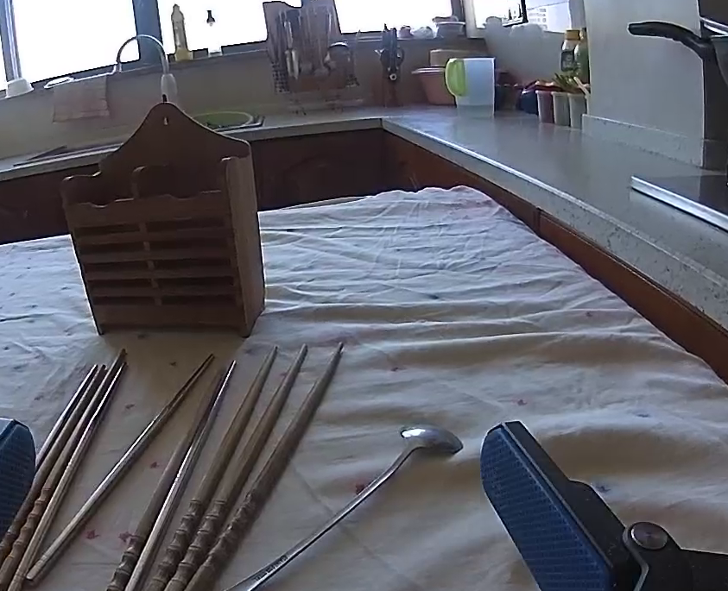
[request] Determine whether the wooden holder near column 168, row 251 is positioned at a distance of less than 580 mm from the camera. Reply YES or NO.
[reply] YES
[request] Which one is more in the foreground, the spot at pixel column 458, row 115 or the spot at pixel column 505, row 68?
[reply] The spot at pixel column 458, row 115
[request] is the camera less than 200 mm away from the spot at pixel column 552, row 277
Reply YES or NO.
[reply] NO
